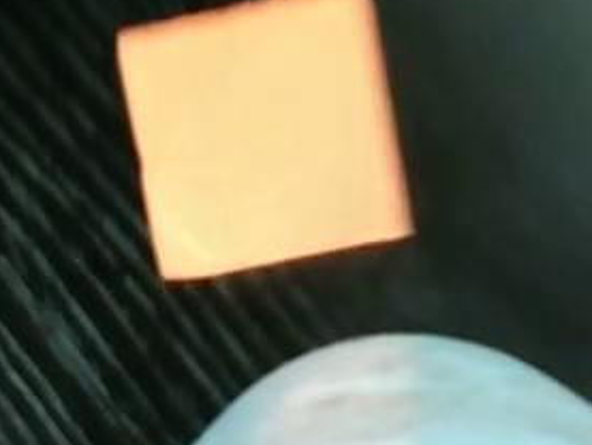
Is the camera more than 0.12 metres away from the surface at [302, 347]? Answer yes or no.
Yes

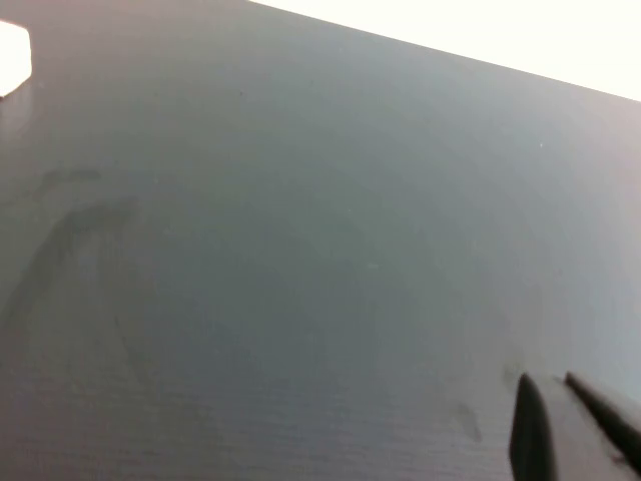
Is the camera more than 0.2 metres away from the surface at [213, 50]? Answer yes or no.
Yes

